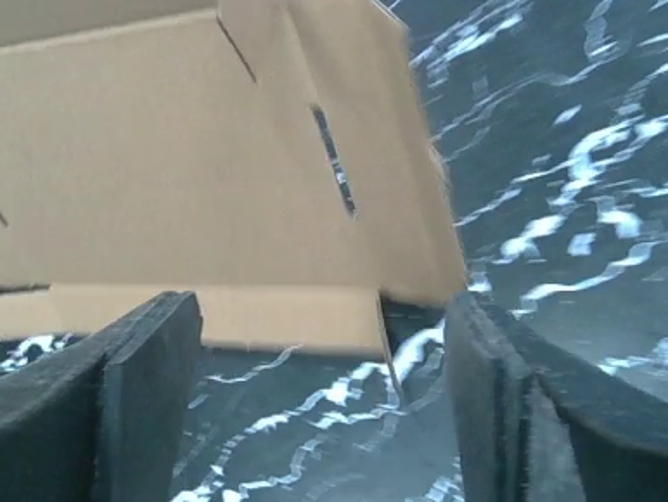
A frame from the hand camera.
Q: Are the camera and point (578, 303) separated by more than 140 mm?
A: Yes
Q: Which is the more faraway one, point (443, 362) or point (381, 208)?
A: point (443, 362)
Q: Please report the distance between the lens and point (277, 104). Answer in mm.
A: 251
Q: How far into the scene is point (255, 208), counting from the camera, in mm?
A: 293
